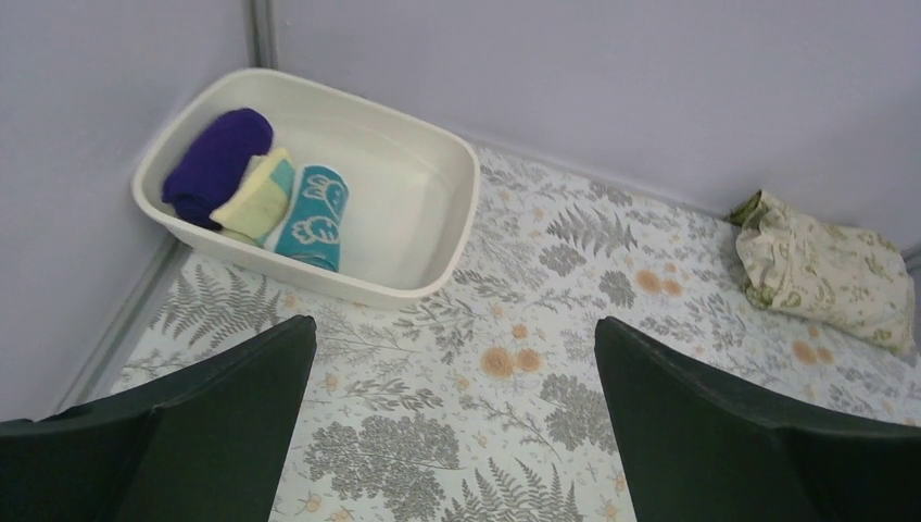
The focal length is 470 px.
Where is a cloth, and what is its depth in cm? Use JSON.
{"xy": [202, 179], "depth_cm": 50.6}
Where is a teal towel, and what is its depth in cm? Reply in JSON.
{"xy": [302, 238], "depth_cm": 49.9}
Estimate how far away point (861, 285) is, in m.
0.712
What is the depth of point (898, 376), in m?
0.729
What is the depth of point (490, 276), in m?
0.628
